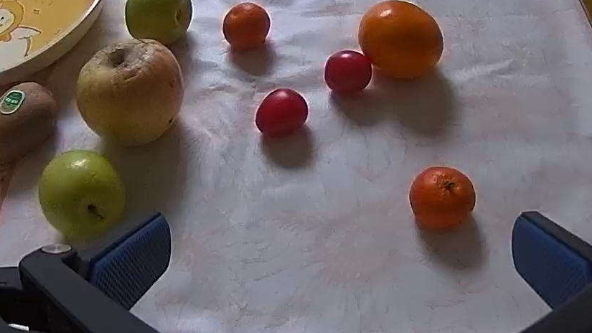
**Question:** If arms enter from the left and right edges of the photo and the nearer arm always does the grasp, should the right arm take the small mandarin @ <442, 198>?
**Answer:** Yes

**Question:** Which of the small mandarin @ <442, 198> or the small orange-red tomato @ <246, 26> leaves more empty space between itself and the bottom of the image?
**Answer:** The small orange-red tomato

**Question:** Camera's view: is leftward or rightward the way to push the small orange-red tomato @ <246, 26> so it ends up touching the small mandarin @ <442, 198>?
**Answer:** Rightward

